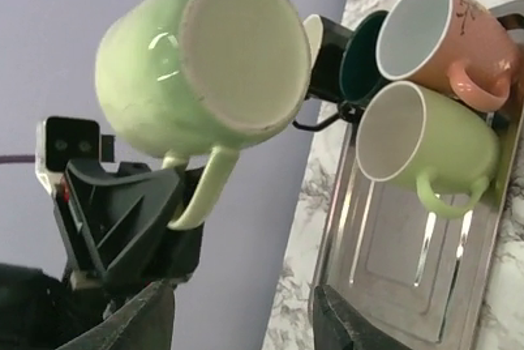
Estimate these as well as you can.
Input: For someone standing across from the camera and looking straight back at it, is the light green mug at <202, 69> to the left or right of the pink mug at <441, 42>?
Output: right
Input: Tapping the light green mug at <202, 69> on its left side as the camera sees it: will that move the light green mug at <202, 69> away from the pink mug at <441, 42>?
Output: no
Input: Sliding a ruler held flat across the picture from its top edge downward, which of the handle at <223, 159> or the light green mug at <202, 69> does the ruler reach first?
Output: the light green mug
